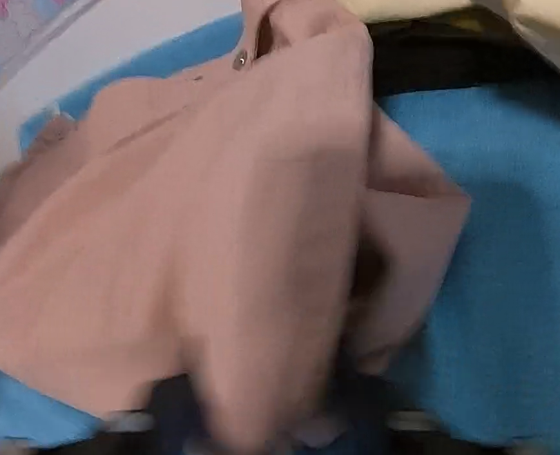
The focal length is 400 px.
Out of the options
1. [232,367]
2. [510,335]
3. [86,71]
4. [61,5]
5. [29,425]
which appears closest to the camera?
[232,367]

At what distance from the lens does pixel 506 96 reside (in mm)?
217

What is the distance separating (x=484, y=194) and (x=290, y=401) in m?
0.148

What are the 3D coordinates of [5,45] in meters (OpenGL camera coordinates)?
(-0.448, 0.311, -0.496)

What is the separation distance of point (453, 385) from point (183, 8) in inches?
16.70

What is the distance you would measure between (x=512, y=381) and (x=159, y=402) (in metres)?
0.124

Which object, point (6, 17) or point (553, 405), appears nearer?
point (553, 405)

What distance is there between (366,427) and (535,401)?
0.090 metres

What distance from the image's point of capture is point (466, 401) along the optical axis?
0.419 feet

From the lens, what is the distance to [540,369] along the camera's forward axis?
0.121 m

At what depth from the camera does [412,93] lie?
252 millimetres

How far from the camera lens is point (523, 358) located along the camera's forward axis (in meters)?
0.128

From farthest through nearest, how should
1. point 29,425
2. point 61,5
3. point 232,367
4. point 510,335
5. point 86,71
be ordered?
point 86,71
point 61,5
point 29,425
point 510,335
point 232,367

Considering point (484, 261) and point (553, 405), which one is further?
point (484, 261)

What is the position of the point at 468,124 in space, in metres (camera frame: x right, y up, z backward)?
(0.114, 0.063, -0.217)

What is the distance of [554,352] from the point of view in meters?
0.123

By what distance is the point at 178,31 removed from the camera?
40.7cm

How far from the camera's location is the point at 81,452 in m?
0.063

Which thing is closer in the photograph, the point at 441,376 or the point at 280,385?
the point at 280,385

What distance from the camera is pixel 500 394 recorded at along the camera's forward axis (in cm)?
12.3

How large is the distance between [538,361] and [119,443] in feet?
0.472

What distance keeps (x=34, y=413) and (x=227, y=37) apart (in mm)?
386

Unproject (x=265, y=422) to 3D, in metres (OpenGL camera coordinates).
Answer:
(-0.003, -0.048, -0.090)
